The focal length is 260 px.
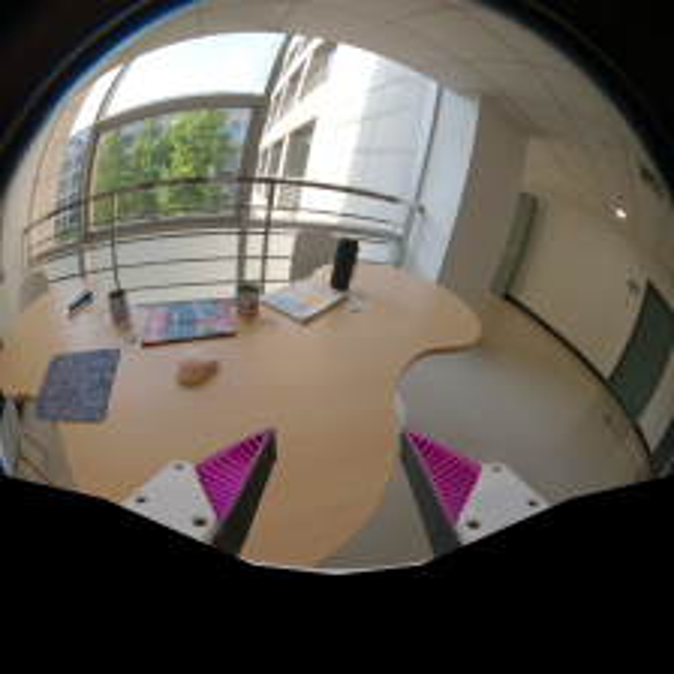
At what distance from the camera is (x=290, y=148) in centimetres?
190.4

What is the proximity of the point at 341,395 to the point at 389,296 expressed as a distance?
653 mm

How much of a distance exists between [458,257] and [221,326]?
2.201 m

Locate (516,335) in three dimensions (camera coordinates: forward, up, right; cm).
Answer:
(309.2, 0.8, 251.5)

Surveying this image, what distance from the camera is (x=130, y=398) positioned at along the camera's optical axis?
1.359 ft

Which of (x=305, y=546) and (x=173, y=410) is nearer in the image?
(x=305, y=546)

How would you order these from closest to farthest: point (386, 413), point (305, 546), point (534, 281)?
point (305, 546), point (386, 413), point (534, 281)

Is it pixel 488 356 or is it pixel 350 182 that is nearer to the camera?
pixel 488 356

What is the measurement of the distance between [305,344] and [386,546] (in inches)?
40.90

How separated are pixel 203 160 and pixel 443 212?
2.057 metres

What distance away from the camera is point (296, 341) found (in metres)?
0.710

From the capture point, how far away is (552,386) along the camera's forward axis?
7.183 feet

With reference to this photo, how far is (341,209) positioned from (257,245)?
2.659 ft

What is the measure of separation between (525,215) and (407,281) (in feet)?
14.325

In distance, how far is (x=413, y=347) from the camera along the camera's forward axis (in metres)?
0.794

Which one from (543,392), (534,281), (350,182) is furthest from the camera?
(534,281)

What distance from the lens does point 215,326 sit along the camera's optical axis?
685 millimetres

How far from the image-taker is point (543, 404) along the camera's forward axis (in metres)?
1.902

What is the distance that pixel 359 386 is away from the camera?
605 mm

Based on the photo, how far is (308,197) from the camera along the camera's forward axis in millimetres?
1991

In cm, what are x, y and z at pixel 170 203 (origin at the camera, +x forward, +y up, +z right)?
(149.5, 100.8, -127.0)

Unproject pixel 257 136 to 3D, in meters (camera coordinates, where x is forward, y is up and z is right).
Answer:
(1.453, 1.471, -0.593)
